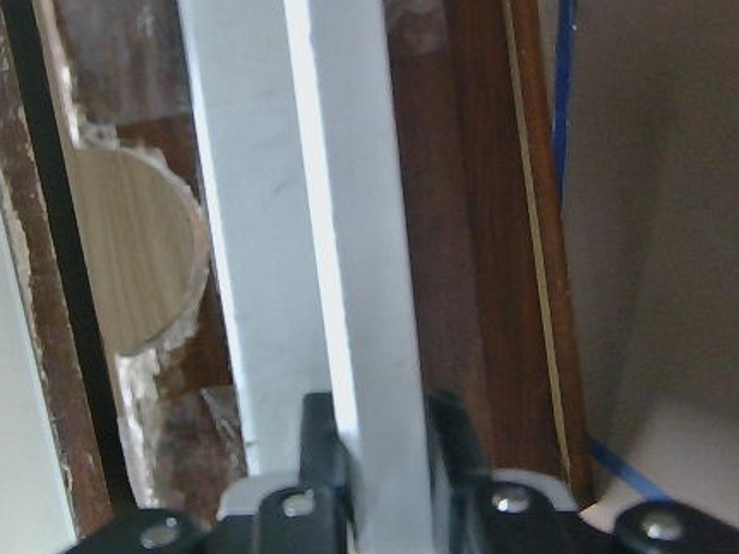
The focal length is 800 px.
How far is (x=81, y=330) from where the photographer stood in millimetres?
251

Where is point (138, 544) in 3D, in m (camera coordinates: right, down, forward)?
(-0.029, 0.034, 0.101)

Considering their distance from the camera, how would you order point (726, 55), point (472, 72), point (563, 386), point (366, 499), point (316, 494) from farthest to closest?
point (563, 386) → point (472, 72) → point (726, 55) → point (366, 499) → point (316, 494)

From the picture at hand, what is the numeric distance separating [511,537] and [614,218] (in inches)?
8.68

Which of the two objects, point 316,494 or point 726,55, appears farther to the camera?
point 726,55

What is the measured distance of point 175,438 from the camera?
0.173 metres

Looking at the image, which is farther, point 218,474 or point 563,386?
point 563,386

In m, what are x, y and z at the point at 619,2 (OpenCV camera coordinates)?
(0.085, -0.094, 0.274)

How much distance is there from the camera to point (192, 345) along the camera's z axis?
16.8 centimetres

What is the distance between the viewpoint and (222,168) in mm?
143

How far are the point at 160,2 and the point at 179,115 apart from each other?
0.071 feet

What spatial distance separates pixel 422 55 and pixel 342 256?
0.074 metres

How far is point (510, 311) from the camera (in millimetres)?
321

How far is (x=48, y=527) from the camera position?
10.27 inches

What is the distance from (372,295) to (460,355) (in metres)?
0.124

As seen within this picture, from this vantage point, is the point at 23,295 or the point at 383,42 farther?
the point at 23,295

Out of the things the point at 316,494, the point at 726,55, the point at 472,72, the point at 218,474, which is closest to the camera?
the point at 316,494

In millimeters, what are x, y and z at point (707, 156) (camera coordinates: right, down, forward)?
(108, -38, 260)

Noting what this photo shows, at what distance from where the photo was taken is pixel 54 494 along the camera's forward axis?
26.0 centimetres

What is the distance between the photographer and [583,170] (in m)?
0.311

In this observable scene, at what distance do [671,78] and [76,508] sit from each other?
0.785 feet

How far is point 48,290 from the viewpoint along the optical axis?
247 millimetres

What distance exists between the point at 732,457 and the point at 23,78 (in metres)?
0.264
